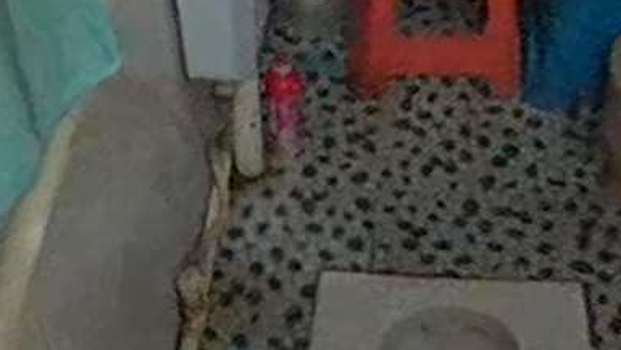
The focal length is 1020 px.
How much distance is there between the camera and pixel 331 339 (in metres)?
1.700

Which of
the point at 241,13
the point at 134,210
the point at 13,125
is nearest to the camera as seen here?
the point at 13,125

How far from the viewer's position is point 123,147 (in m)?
1.711

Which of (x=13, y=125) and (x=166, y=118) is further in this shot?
(x=166, y=118)

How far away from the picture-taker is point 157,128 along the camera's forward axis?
171.1cm

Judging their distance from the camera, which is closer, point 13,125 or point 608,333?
point 13,125

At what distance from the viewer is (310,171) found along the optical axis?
6.279 ft

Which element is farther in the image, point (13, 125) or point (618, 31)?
point (618, 31)

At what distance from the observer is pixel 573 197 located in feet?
6.083

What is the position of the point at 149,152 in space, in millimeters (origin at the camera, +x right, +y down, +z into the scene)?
(-272, -38, 1730)

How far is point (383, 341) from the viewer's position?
5.596ft

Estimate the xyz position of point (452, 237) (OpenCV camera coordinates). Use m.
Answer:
(0.255, 0.113, 1.828)

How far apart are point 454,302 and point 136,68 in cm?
65.3

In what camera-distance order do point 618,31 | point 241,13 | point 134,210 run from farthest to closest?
1. point 618,31
2. point 134,210
3. point 241,13

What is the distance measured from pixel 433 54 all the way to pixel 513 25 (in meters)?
0.185

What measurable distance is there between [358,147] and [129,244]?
0.476 meters

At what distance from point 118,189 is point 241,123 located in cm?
23.9

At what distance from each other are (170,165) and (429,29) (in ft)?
2.426

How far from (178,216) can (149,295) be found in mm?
159

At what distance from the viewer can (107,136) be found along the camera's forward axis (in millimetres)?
1690

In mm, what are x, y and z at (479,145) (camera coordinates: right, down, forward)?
(325, -56, 1956)

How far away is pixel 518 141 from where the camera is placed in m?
1.954

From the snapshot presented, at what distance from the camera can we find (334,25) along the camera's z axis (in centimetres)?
222.6
